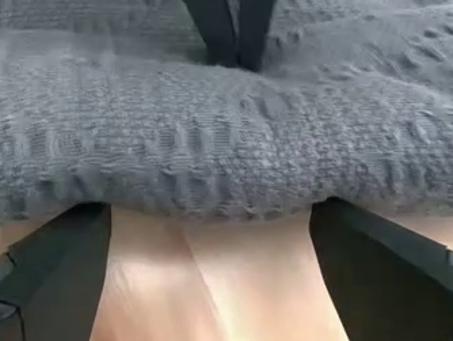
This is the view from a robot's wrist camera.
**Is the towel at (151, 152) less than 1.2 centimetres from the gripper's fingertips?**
no

